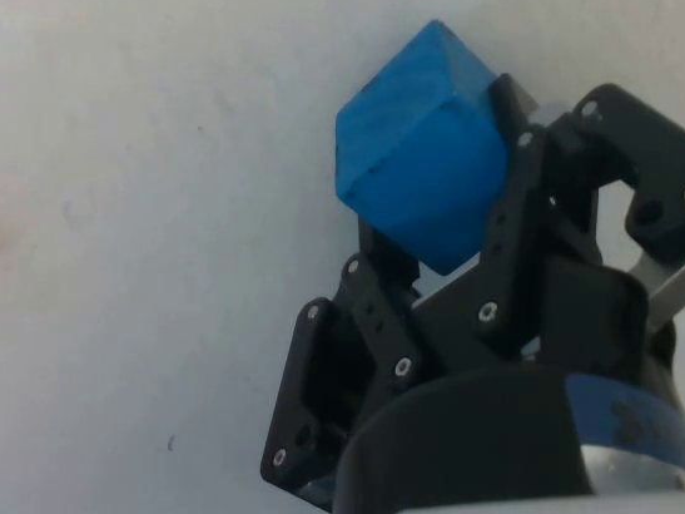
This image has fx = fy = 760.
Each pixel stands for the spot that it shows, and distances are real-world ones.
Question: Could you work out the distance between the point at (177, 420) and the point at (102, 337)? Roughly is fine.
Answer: 7 centimetres

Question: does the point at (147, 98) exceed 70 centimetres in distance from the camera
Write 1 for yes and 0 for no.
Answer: 0

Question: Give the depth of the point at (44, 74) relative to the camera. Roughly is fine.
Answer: 31 centimetres

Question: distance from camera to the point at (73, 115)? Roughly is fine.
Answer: 32 centimetres

